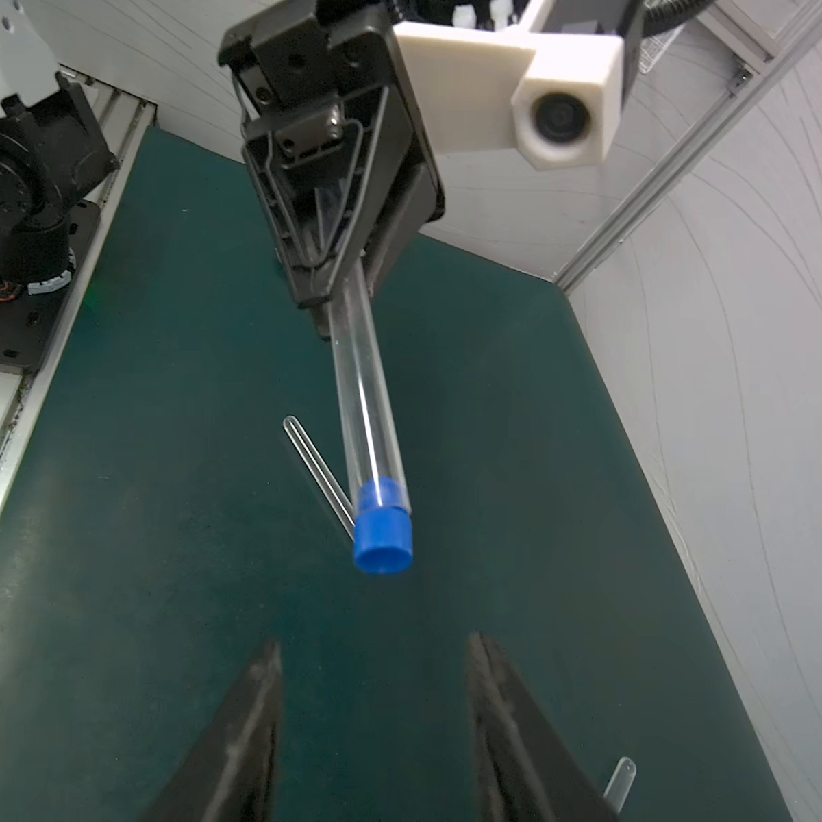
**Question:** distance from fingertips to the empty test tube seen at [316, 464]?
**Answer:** The Euclidean distance from the gripper fingertips to the empty test tube seen at [316, 464] is 34.5 centimetres.

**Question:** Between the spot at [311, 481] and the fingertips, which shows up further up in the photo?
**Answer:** The spot at [311, 481] is further up in the photo.

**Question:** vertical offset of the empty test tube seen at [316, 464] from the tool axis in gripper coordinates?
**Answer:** The up/down offset of the empty test tube seen at [316, 464] from the tool axis, in gripper coordinates, is 15.7 centimetres down.

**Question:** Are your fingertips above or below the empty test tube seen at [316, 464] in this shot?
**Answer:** In the shot, the fingertips are below the empty test tube seen at [316, 464].

